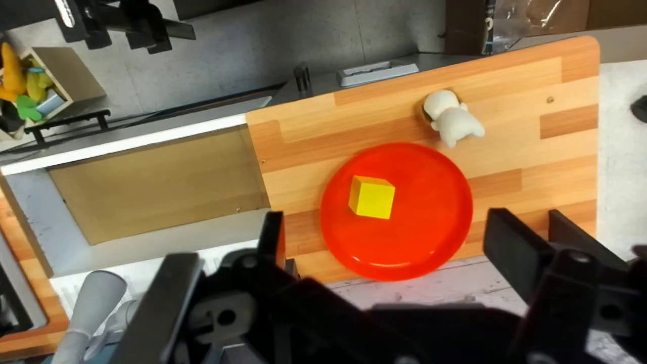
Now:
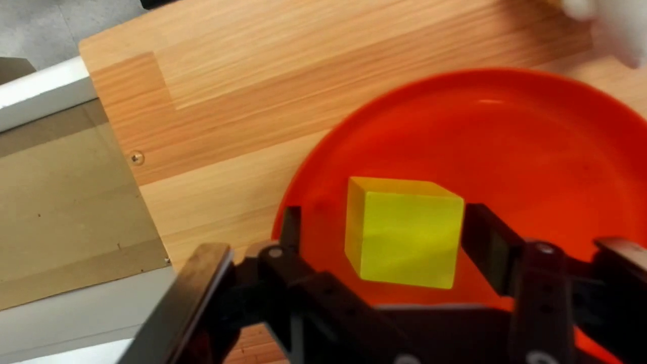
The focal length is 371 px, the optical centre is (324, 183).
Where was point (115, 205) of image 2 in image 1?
[216, 177]
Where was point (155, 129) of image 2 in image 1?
[273, 150]
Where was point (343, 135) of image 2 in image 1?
[353, 160]
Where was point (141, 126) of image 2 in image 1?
[267, 148]
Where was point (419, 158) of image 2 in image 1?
[381, 170]
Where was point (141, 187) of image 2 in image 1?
[263, 174]
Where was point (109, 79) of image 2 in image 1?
[256, 128]
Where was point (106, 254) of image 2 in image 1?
[206, 204]
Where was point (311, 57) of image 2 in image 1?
[343, 128]
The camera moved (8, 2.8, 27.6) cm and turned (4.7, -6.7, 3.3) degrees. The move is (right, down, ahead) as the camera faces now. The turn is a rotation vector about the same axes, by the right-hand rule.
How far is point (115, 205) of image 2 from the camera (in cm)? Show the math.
Match in image 1: (216, 177)
Lens distortion: small
Without the rotation = (216, 177) rotated by (-4.7, 6.7, -3.3) degrees = (262, 212)
Shift in x = 262 - 115 = 147 px
Pixels from centre = 262 - 324 = -62 px
Depth = (focal length × move right - pixels from centre × move ahead) / shift = (371 × 8 - (-62) × 27.6) / 147 = (2968 - (-1711.2)) / 147 = 4679.2 / 147 = 31.8 cm
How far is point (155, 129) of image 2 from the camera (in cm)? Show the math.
Match in image 1: (273, 150)
Lens distortion: small
Without the rotation = (273, 150) rotated by (-4.7, 6.7, -3.3) degrees = (316, 182)
Shift in x = 316 - 155 = 161 px
Pixels from centre = 316 - 324 = -8 px
Depth = (focal length × move right - pixels from centre × move ahead) / shift = (371 × 8 - (-8) × 27.6) / 161 = (2968 - (-220.8)) / 161 = 3188.8 / 161 = 19.8 cm
